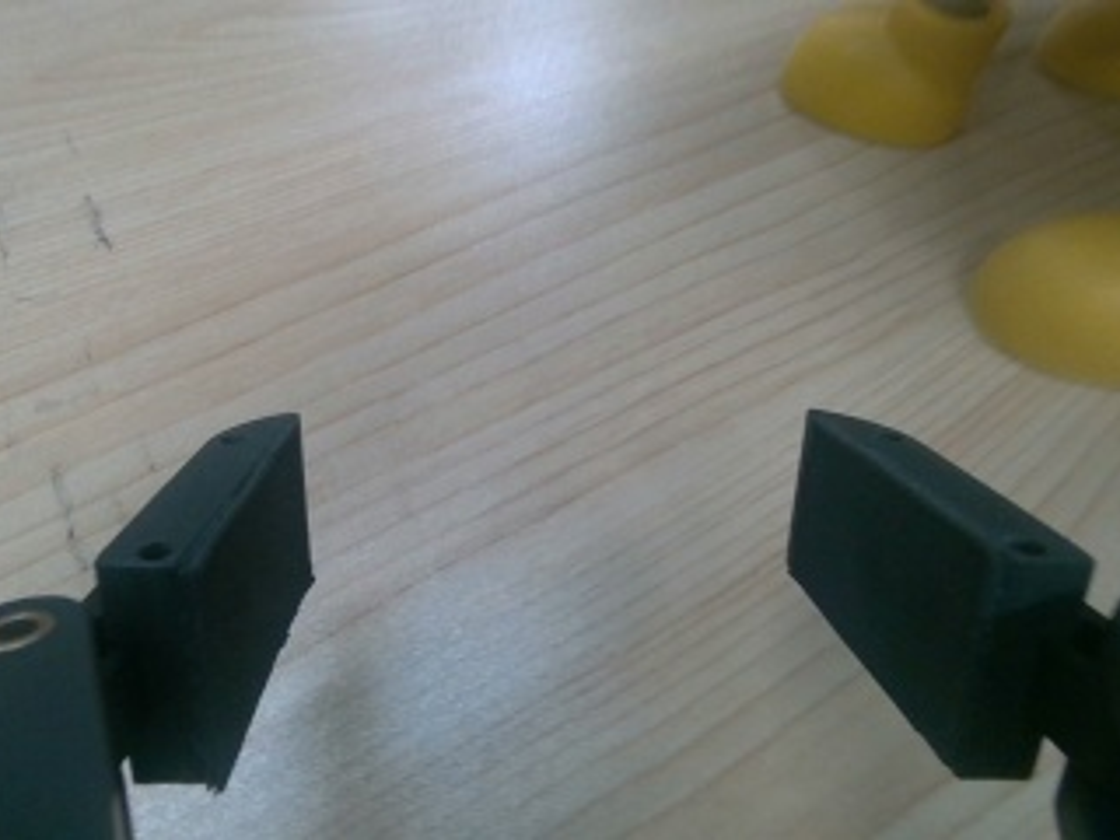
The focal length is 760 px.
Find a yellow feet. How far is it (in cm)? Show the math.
Pixel: (1114, 299)
Edge pixels: (1092, 218), (1092, 383)
Size in pixels = 383 − 218 = 165 px
Physical size ≈ 3.3 cm
Distance = focal length × physical size ÷ size in pixels = 760 × 3.3 ÷ 165 = 15.2 cm
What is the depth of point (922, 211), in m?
0.181
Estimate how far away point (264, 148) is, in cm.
19.1
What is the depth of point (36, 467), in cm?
14.2
